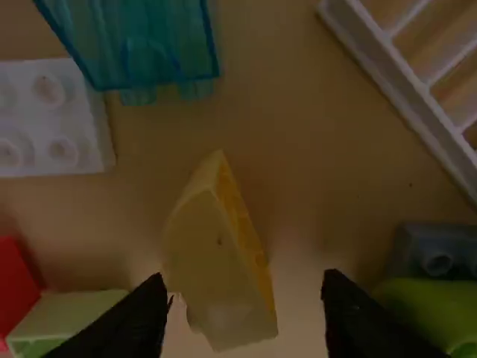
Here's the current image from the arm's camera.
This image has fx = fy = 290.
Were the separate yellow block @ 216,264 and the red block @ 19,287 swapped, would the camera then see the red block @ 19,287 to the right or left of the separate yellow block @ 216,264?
right
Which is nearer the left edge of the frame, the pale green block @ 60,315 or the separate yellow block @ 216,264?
the pale green block
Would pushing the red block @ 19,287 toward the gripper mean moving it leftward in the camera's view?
no
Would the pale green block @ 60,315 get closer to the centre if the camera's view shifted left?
yes
